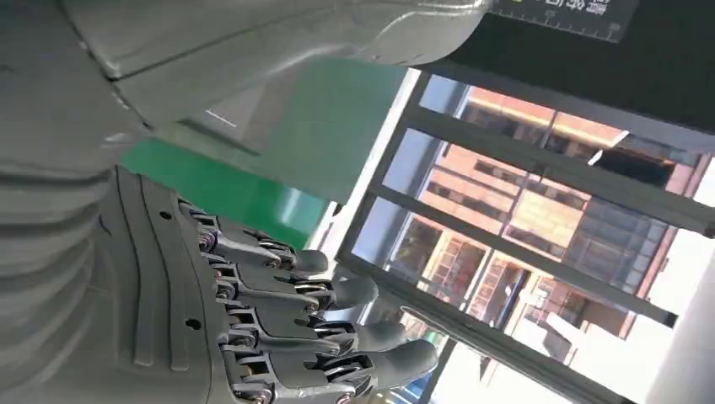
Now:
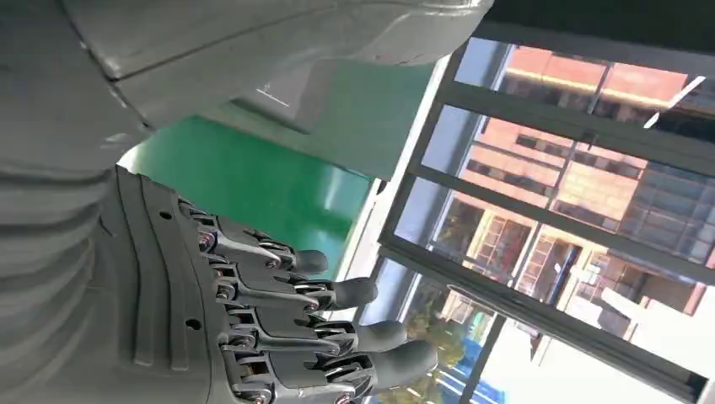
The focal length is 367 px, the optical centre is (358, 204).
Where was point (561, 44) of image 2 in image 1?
[515, 90]
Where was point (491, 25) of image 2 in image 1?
[452, 66]
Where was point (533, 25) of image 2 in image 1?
[488, 70]
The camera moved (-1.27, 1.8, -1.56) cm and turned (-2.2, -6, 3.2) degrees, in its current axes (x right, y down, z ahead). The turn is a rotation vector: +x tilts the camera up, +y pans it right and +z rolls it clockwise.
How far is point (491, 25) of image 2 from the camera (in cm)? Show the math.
In image 1: (452, 66)
Lens distortion: small
Corrected for the turn = (452, 66) rotated by (2.2, 6, -3.2) degrees = (487, 38)
Disparity in y = 38 − 25 = 13 px
Pixels from centre = 38 − 204 = -166 px
Depth = (focal length × move down − pixels from centre × move ahead) / disparity = (367 × 1.8 − (-166) × (-1.56)) / 13 = (660.6 − 258.96) / 13 = 401.64 / 13 = 30.9 cm
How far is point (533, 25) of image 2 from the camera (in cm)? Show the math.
In image 1: (488, 70)
Lens distortion: small
Corrected for the turn = (488, 70) rotated by (2.2, 6, -3.2) degrees = (527, 39)
Disparity in y = 39 − 25 = 14 px
Pixels from centre = 39 − 204 = -165 px
Depth = (focal length × move down − pixels from centre × move ahead) / disparity = (367 × 1.8 − (-165) × (-1.56)) / 14 = (660.6 − 257.4) / 14 = 403.2 / 14 = 28.8 cm
